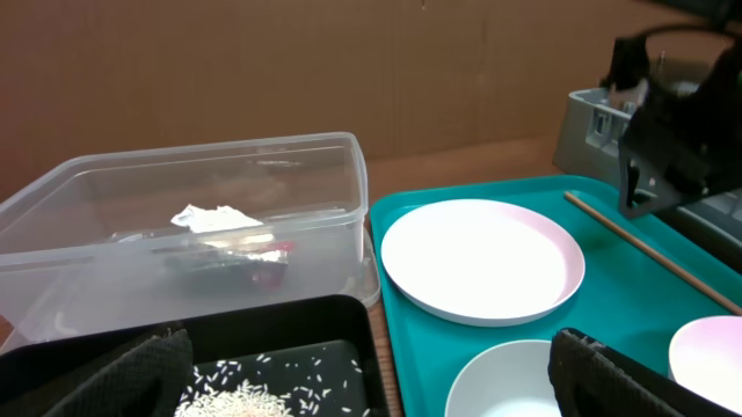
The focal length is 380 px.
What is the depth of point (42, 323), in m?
0.303
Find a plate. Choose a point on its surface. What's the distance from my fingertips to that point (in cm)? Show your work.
Where the fingertips would meet: at (368, 343), depth ≈ 9.5 cm
Plate: at (482, 261), depth ≈ 37.1 cm
Ahead = object depth − fingertip depth = 37.1 − 9.5 = 27.6 cm
Right of the fingertips ≈ 11.0 cm
Down from the fingertips ≈ 1.7 cm
Total distance = √(ahead² + right² + down²) = √(27.6² + 11.0² + 1.7²) = 29.8 cm
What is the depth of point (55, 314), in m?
0.299
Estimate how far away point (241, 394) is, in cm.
26.8
